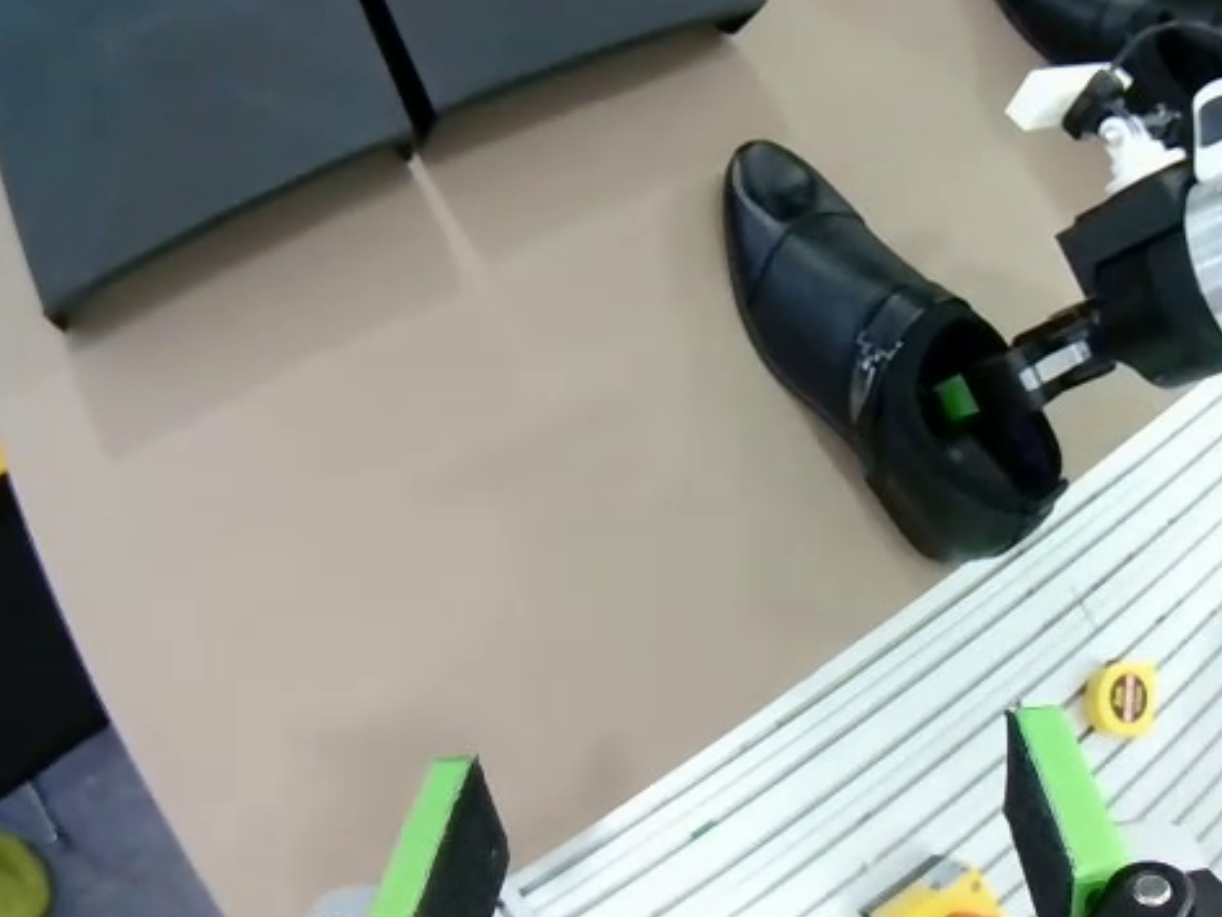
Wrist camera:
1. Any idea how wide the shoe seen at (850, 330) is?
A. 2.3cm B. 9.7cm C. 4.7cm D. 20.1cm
B
